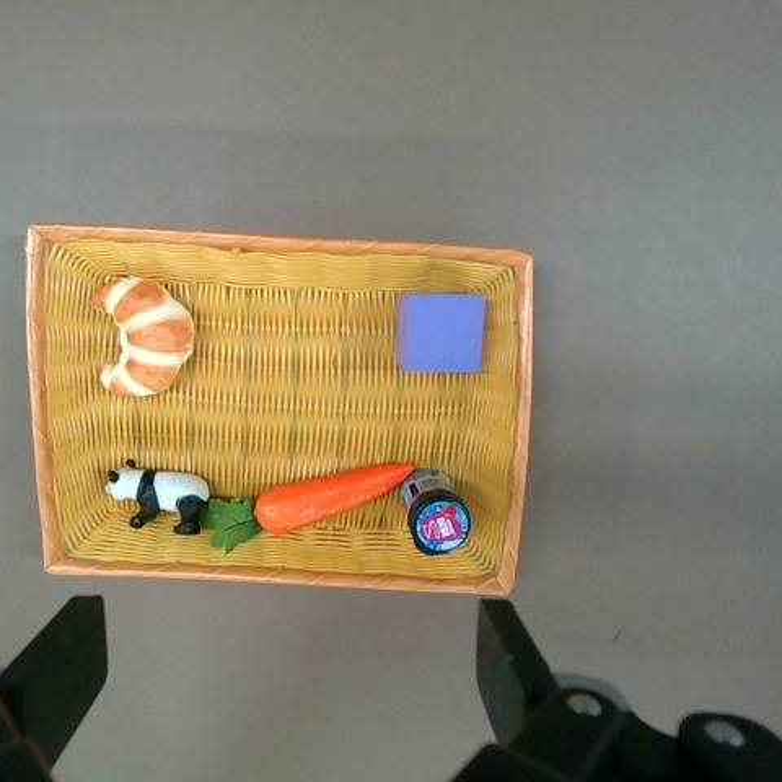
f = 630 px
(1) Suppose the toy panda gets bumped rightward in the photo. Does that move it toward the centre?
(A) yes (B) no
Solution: A
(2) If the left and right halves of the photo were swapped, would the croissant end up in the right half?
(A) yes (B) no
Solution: A
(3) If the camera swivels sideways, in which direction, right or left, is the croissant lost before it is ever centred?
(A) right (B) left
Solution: A
